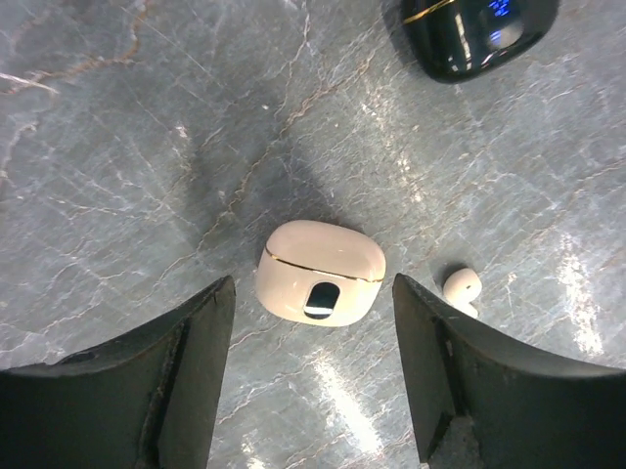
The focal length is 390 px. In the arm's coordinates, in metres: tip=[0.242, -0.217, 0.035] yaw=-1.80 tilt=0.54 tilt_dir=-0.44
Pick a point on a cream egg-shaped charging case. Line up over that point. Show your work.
Cream egg-shaped charging case: at (320, 273)
Where the gripper would land: (313, 278)
Error right in the picture ≈ 0.004 m
Error up in the picture ≈ 0.002 m
Picture right, in the arm's axes = (cos(yaw), sin(yaw)) = (cos(-1.80), sin(-1.80)) = (-0.227, -0.974)
Picture up, in the arm's axes = (-sin(yaw), cos(yaw)) = (0.974, -0.227)
Move = error right × picture right + error up × picture up = 0.004 × (-0.227, -0.974) + 0.002 × (0.974, -0.227) = (0.001, -0.004) m
Target = tip + move = (0.242, -0.217) + (0.001, -0.004) = (0.243, -0.221) m
Distance to move = √(0.001² + (-0.004)²) = 0.004 m
Lined up before the move (within 0.02 m)? 0.004 < 0.02, so yes
